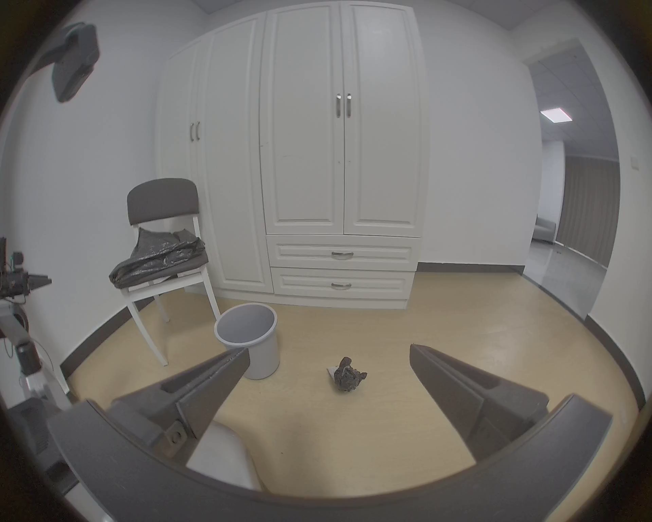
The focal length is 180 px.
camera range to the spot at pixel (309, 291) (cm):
99.9
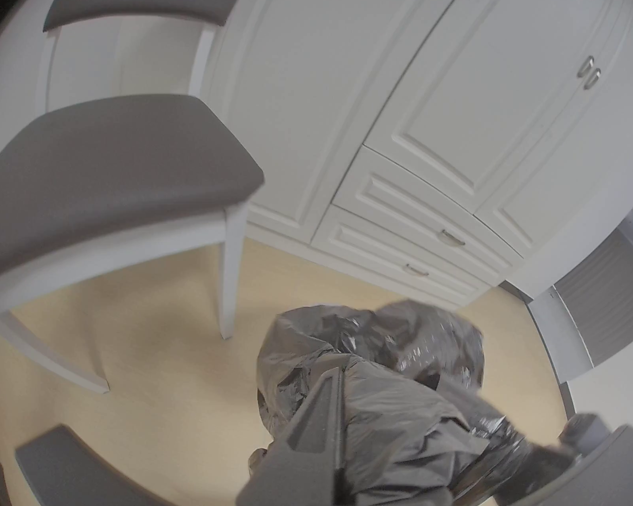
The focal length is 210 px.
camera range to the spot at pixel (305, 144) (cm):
48.3
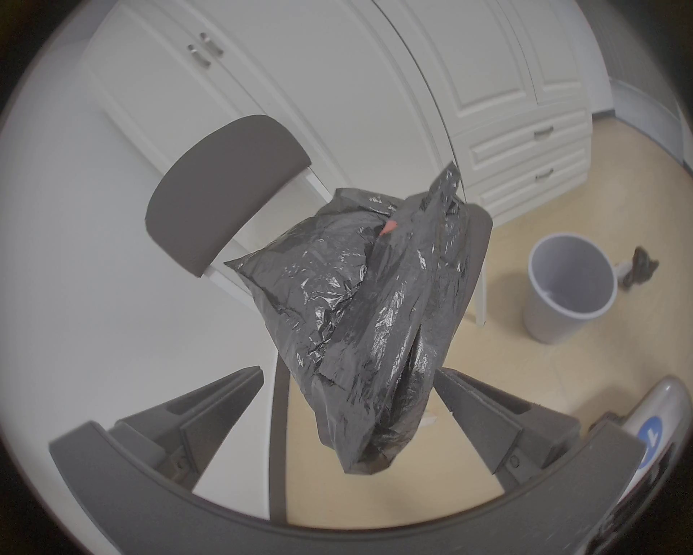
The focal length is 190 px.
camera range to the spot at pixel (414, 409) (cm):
13.2
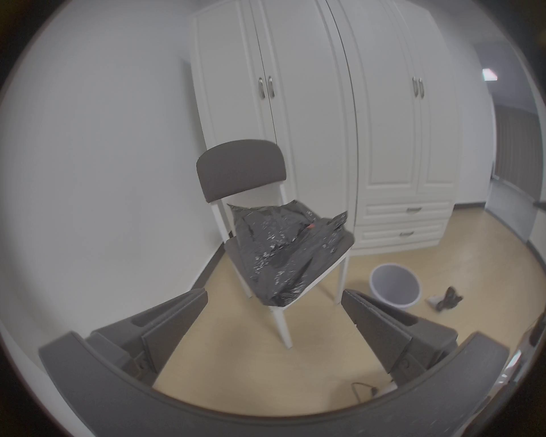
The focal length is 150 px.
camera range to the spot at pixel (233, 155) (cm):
53.4
